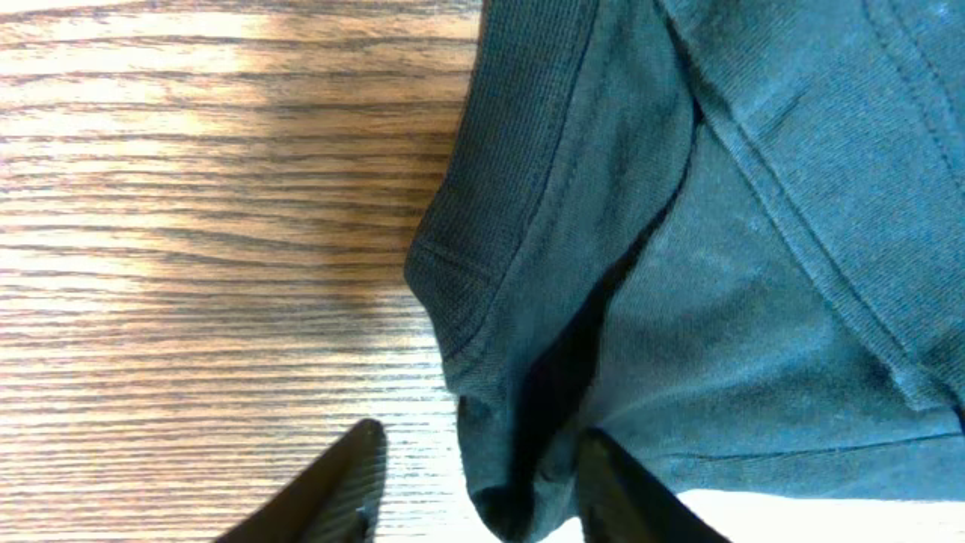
> Horizontal and vertical move so the jaws point at the fabric at (685, 266)?
A) 43 mm to the left, 28 mm up
B) 43 mm to the left, 28 mm down
C) 43 mm to the right, 28 mm down
D) 43 mm to the right, 28 mm up
D) 43 mm to the right, 28 mm up
> how far do I still have to push forward to be even with the fabric at (685, 266)
A) 42 mm
B) 23 mm
C) 12 mm
D) 7 mm
B) 23 mm
